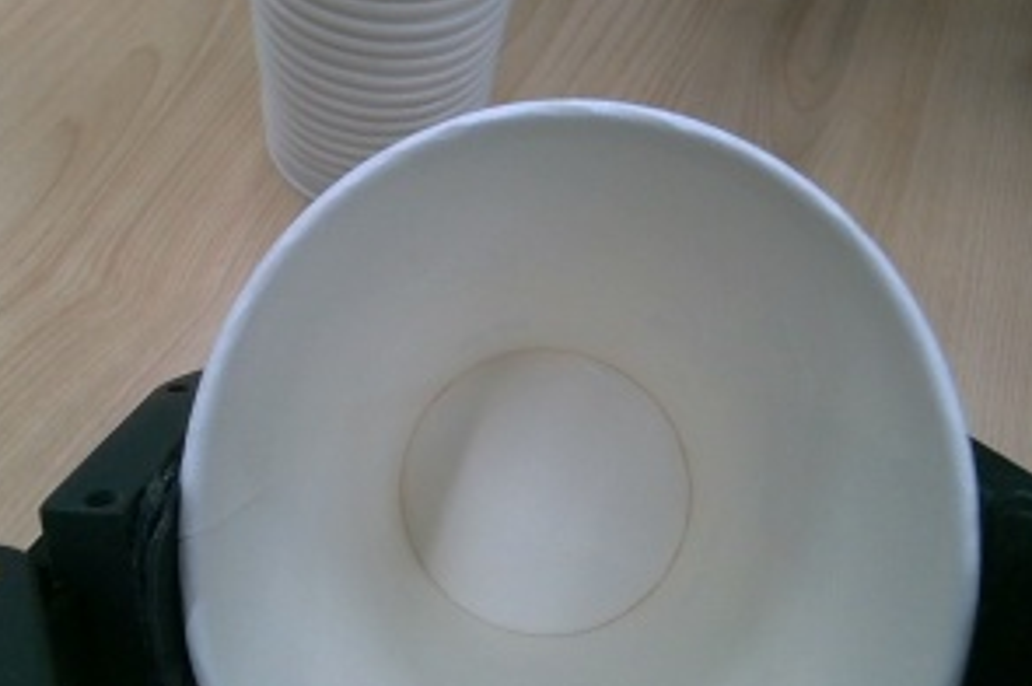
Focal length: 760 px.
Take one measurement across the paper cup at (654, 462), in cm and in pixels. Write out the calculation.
Real size ≈ 7.3 cm
Edge pixels: (187, 462), (967, 462)
Apparent size = 967 − 187 = 780 px
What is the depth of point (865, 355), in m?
0.075
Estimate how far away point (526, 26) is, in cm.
29.6
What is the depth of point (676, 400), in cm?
10.5
